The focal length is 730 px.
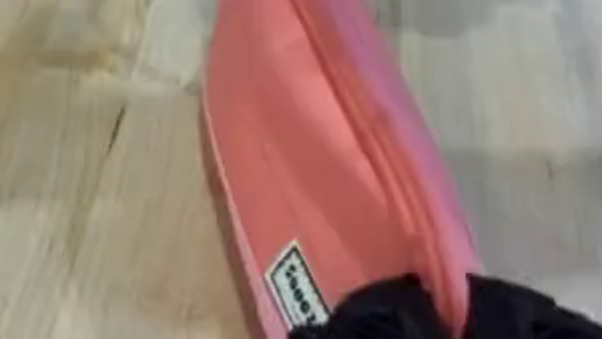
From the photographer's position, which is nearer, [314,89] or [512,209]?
[314,89]

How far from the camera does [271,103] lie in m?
0.25

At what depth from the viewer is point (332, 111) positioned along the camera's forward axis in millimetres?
231

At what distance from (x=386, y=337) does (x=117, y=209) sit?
192 mm

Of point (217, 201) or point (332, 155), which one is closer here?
point (332, 155)

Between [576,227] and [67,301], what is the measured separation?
232 mm

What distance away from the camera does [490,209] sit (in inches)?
13.64

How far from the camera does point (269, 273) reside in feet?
0.80

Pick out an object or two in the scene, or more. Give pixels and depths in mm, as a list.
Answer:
- bag (314,113): 234 mm

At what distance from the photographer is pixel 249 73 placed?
272 millimetres

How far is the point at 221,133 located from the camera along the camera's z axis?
0.29 meters

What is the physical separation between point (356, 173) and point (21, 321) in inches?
5.67

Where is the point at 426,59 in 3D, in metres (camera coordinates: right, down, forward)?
(0.068, -0.059, 0.408)

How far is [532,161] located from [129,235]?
20.2cm

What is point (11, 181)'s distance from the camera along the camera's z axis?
0.31 m

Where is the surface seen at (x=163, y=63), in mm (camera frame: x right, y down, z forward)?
(-70, -53, 372)

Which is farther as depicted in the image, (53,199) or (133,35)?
(133,35)

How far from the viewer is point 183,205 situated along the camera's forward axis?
1.042 ft
